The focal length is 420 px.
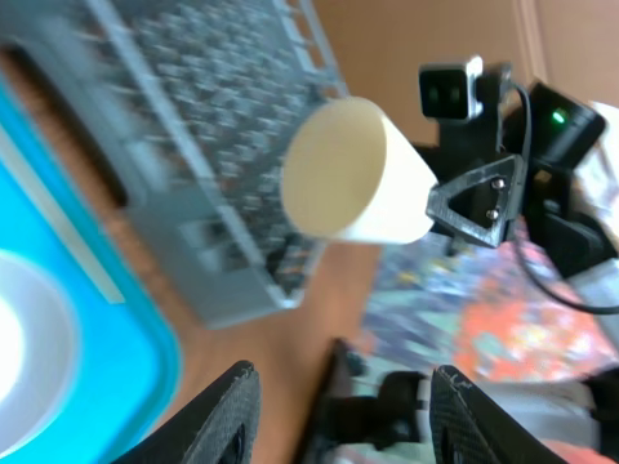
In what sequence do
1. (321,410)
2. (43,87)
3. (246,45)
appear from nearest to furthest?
(43,87), (321,410), (246,45)

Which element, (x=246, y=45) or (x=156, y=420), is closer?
(x=156, y=420)

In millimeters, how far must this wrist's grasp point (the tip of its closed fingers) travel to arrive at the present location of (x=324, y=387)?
581

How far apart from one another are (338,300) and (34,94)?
1.778 ft

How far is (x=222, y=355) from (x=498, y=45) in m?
0.798

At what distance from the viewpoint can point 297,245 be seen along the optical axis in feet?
1.859

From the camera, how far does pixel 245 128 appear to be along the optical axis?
0.604m

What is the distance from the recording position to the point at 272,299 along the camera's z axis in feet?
1.414

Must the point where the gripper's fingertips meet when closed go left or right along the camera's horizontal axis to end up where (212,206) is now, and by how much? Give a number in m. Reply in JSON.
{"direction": "left", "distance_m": 0.094}

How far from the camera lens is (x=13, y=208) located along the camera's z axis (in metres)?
0.330

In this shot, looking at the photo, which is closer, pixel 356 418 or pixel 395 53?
pixel 356 418

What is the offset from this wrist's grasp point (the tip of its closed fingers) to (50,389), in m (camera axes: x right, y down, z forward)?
(-0.175, 0.069, 0.191)

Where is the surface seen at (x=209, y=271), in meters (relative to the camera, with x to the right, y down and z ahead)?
(-0.098, 0.039, 0.427)

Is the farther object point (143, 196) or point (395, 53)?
point (395, 53)

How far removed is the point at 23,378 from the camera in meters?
0.294

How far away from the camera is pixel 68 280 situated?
0.352 m

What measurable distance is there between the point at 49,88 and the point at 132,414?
0.949ft

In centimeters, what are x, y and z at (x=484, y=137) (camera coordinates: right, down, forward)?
(12.7, -6.9, 29.5)

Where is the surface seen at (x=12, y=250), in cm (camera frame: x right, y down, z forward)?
(-21.5, 1.4, 32.2)

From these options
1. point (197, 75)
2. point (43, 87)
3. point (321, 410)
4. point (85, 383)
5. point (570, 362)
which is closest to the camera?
point (85, 383)

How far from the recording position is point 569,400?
45.1cm

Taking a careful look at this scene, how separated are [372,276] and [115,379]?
643 mm

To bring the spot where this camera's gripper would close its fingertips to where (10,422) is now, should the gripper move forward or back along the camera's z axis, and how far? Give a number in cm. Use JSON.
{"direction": "forward", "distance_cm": 18.0}

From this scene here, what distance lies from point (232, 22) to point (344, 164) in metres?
0.515

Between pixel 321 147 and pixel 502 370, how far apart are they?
1057 millimetres

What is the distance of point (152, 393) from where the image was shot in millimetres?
390

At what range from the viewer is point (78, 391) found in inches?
13.25
